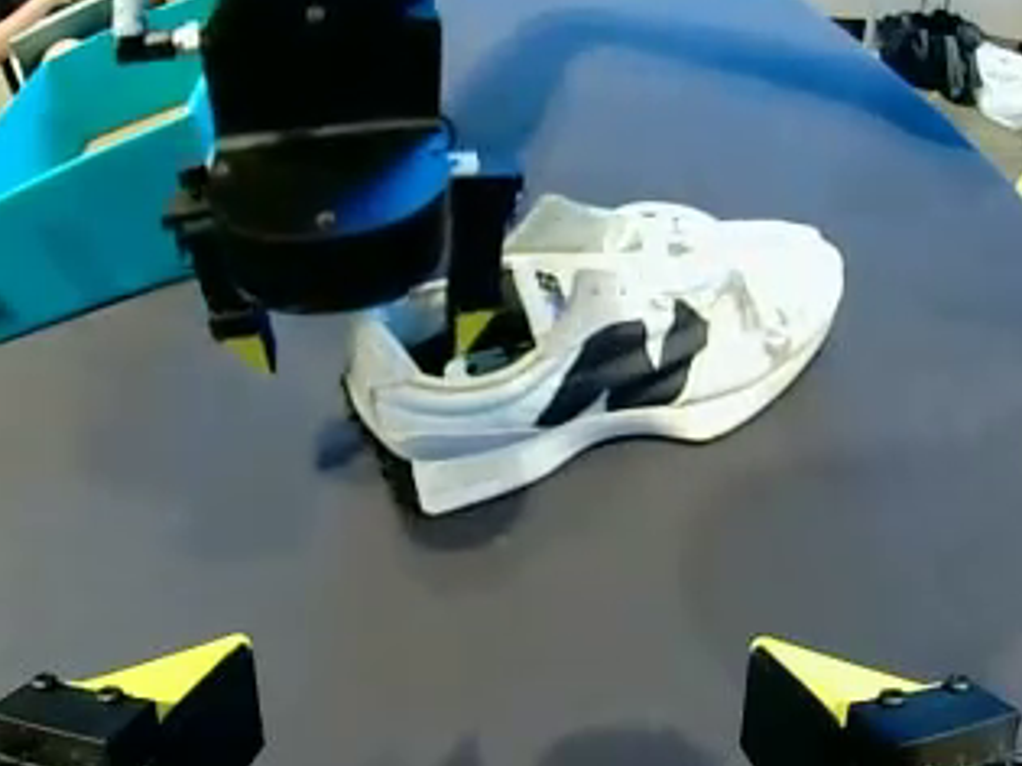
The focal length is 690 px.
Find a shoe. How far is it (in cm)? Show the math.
Location: (653, 322)
Opposite edges: (557, 196), (624, 437)
Size in pixels = sqrt((624 - 557)^2 + (437 - 196)^2) = 250 px
Real size: about 12.8 cm
Depth = focal length * real size / size in pixels = 690 * 12.8 / 250 = 35.3 cm
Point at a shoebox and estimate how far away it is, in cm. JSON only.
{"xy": [40, 235], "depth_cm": 45.0}
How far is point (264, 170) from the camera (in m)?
0.171
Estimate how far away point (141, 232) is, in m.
0.475
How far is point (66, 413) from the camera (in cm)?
45.4
